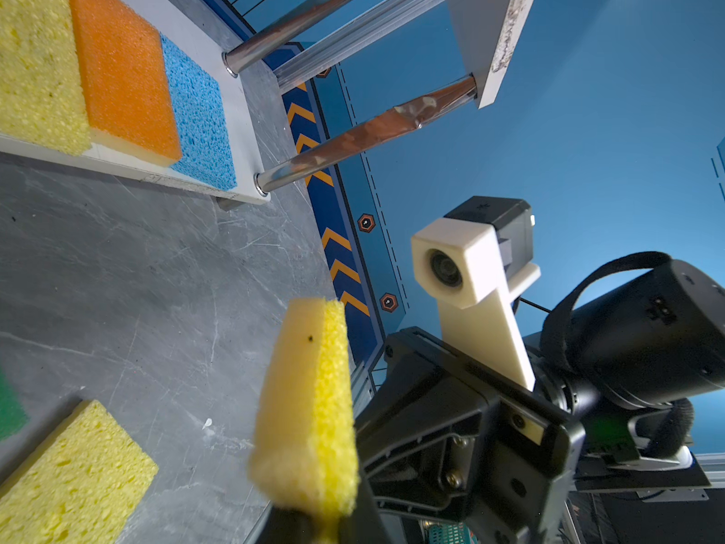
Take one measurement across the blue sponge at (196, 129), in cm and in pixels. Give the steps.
True size ≈ 12.3 cm
Opposite edges: (183, 52), (205, 182)
Apparent size = √((205 - 183)² + (182 - 52)²) = 132 px
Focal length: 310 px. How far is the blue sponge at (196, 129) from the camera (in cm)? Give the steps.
Distance from the camera = focal length × true size / apparent size = 310 × 12.3 / 132 = 28.9 cm
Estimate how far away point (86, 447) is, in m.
0.20
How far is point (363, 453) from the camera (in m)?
0.13
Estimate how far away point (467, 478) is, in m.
0.15
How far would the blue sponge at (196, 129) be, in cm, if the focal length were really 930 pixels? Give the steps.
Distance from the camera = focal length × true size / apparent size = 930 × 12.3 / 132 = 86.7 cm
